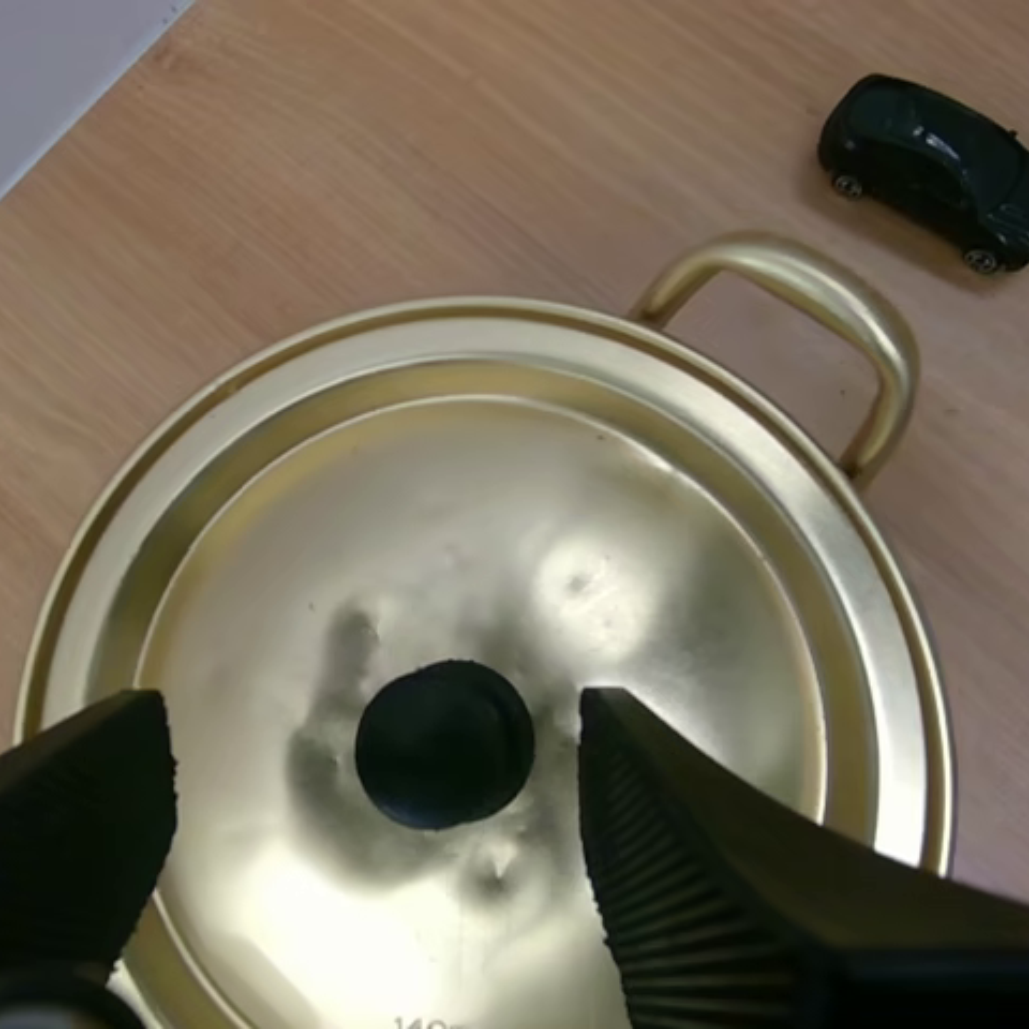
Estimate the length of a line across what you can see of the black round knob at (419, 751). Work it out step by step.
Actual span ~ 3.1 cm
Edge pixels: (355, 769), (532, 722)
Span in pixels = sqrt((532 - 355)**2 + (769 - 722)**2) = 183 px
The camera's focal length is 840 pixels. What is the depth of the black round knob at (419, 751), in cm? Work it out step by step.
Distance = focal length * actual span / span in pixels = 840 * 3.1 / 183 = 14.2 cm
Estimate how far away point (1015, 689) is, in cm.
21.3
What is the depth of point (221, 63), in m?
0.27
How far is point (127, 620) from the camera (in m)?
0.15
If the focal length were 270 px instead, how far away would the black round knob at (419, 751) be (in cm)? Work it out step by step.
Distance = focal length * actual span / span in pixels = 270 * 3.1 / 183 = 4.6 cm
